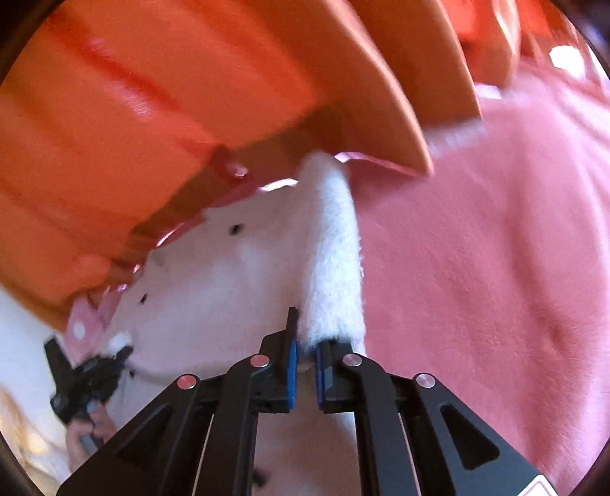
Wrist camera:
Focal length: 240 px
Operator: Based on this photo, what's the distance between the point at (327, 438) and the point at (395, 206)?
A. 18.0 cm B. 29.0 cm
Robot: A.
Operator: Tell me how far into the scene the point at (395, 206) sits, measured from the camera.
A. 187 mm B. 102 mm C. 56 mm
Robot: A.
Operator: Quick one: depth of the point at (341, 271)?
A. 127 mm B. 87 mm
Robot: A.
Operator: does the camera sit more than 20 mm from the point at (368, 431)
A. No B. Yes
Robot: B.
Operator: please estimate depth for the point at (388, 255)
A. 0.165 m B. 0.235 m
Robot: A.
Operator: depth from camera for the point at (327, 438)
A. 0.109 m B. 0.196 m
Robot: A.
